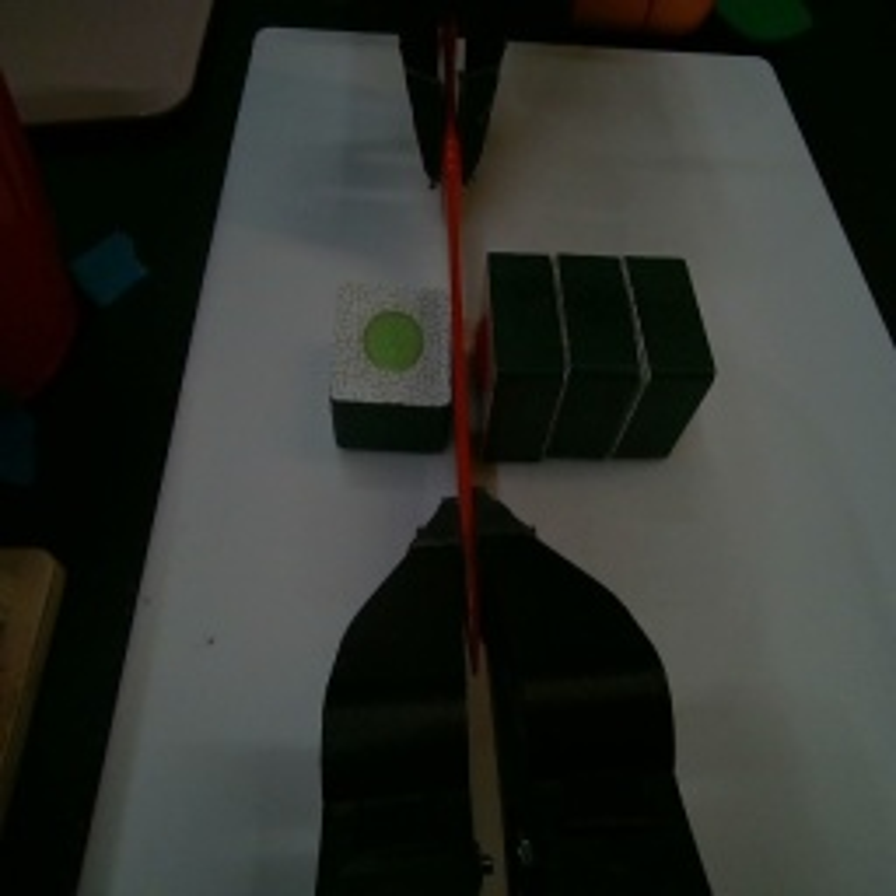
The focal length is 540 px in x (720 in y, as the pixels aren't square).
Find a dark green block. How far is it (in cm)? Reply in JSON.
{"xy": [603, 376], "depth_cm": 15.9}
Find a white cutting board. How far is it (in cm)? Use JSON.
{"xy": [757, 558], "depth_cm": 18.2}
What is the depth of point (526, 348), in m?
0.160
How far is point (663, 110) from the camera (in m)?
0.267
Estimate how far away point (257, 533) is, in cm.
17.3
